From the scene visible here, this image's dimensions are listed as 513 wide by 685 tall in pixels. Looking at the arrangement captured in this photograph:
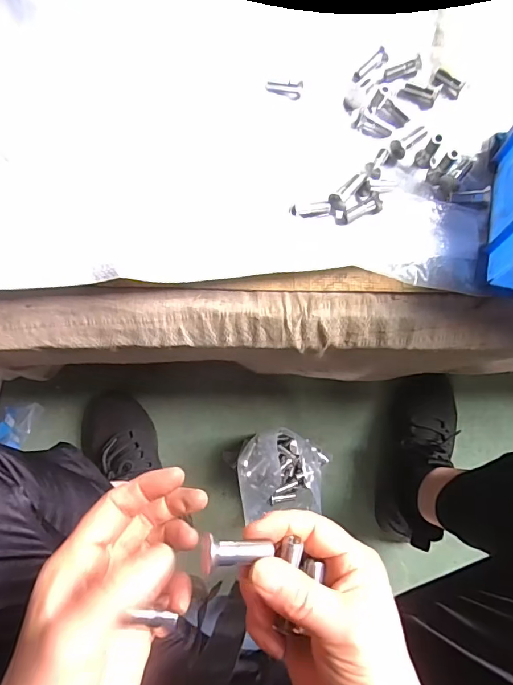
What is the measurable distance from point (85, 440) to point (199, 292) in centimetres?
38.9

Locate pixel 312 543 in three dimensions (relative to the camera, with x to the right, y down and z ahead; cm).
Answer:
(3.0, 10.9, 23.4)

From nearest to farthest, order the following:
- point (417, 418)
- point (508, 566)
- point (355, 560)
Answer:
point (355, 560), point (508, 566), point (417, 418)

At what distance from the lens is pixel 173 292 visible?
15.50 inches

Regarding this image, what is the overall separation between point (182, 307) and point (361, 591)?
10.26 inches

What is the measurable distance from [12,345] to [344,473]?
477 mm

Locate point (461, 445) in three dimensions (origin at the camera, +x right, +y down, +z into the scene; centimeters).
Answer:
(30.8, 15.5, 65.5)

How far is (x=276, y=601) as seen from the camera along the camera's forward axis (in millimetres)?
205

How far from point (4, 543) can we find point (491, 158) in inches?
20.09

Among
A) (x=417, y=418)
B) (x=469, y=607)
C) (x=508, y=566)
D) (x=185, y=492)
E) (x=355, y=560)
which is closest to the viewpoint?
(x=355, y=560)

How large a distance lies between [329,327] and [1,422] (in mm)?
522

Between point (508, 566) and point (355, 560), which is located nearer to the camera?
point (355, 560)

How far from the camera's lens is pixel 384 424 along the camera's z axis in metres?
0.657

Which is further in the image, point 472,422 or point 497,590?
point 472,422

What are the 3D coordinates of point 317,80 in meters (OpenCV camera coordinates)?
(0.060, -0.257, 0.429)

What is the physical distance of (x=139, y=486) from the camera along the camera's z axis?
0.238 meters

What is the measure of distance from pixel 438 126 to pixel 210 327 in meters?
0.293

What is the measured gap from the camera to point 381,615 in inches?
8.58

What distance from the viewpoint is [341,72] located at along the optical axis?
433 mm

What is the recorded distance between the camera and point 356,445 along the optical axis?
0.657m

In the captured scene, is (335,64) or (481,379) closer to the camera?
(335,64)

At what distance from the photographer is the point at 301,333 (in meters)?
0.402

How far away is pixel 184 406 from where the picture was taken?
690 millimetres
